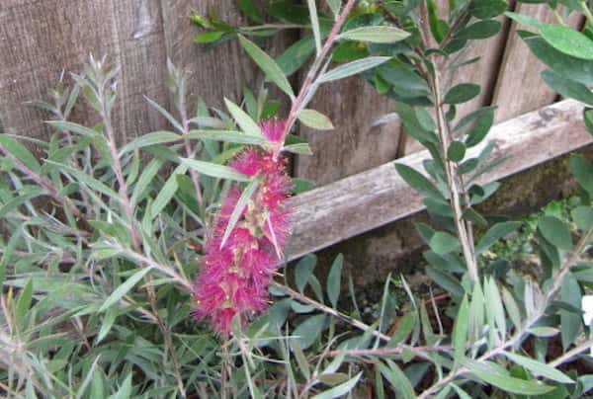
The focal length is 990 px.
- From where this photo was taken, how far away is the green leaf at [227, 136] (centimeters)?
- About 51.8 cm
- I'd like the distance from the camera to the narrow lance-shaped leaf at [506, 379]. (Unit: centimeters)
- About 60.4 cm
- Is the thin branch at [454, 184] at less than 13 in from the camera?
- No
